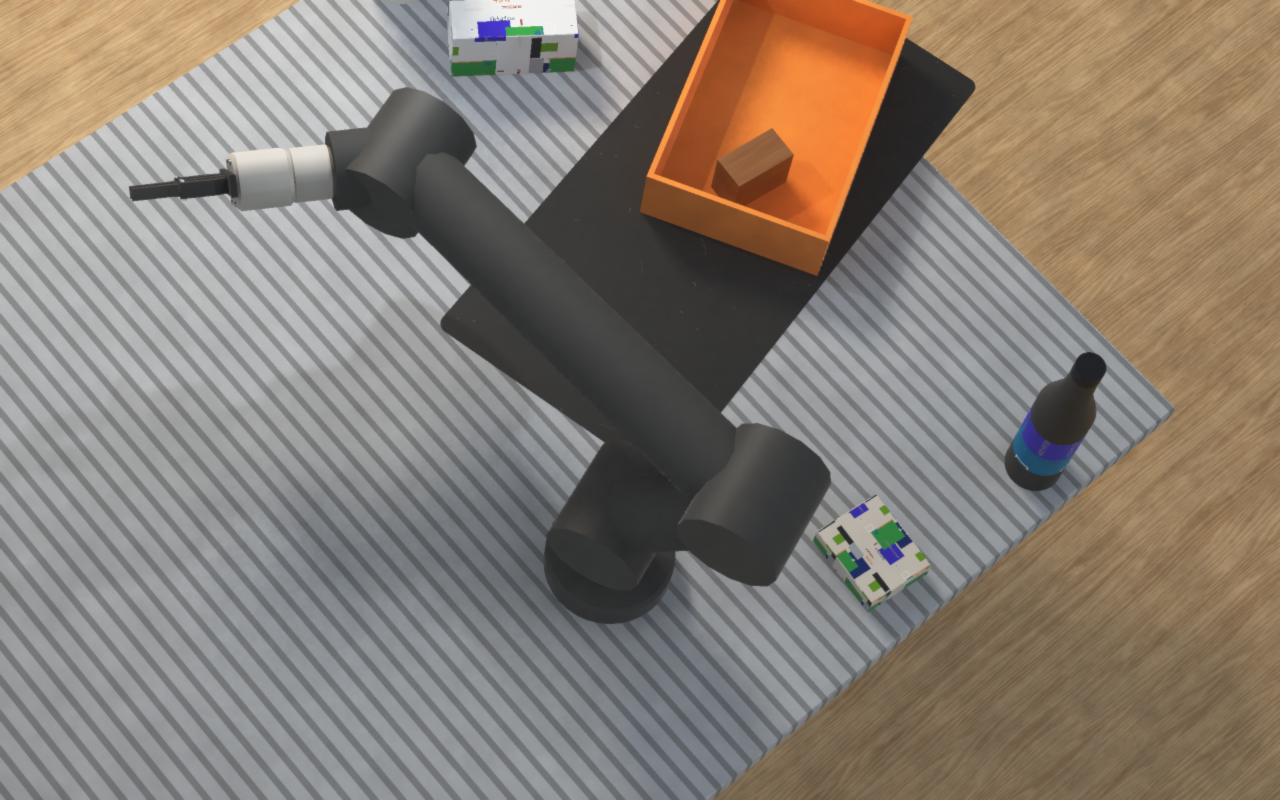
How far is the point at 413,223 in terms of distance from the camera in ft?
7.601

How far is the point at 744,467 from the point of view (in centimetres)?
212.5

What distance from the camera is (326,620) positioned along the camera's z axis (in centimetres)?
239.3

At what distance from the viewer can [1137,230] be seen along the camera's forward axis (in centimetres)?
346.2

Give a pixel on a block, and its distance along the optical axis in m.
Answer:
(752, 169), 2.584 m

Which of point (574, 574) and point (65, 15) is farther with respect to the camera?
point (65, 15)

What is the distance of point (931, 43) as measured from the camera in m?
3.564

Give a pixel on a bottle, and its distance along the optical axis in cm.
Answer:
[1055,426], 239.4 cm

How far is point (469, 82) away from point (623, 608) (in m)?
0.635

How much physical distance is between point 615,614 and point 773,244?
1.468 ft

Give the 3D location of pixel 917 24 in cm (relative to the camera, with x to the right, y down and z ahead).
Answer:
(40.2, -54.4, 357.6)

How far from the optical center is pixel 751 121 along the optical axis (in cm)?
267.6

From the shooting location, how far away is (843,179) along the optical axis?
2656 mm

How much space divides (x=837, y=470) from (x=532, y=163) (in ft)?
1.536

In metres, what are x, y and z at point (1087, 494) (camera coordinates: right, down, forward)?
(0.595, 0.126, 3.281)

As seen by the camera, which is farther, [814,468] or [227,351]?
[227,351]

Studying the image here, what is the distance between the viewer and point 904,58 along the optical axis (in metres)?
2.733

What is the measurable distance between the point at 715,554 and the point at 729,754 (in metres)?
0.304

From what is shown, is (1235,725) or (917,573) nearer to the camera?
(917,573)
